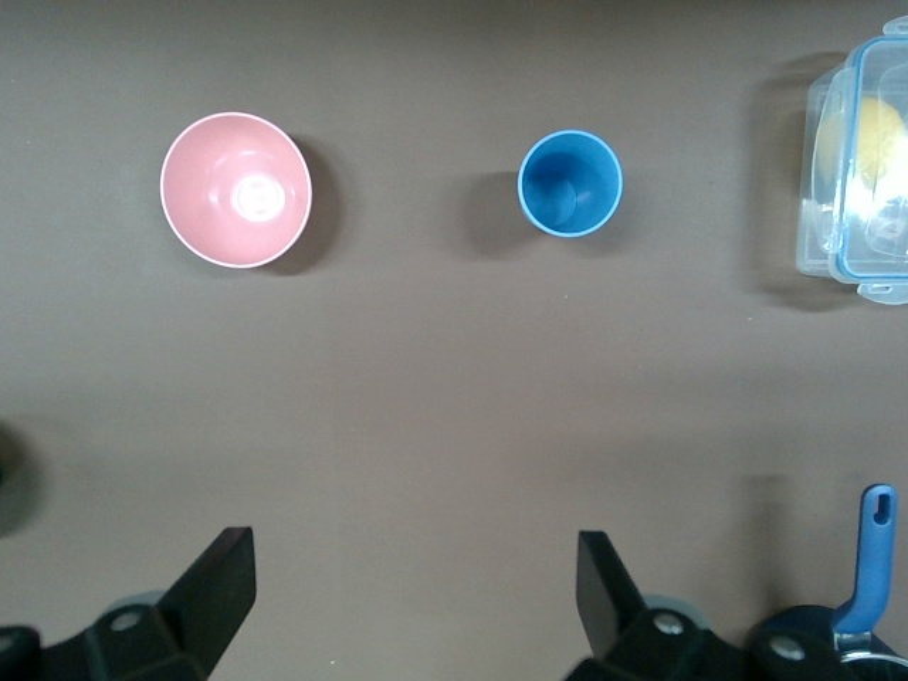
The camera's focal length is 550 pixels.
What's the minimum gripper opening that fits around the pink bowl? 133 mm
distance camera the pink bowl 525 mm
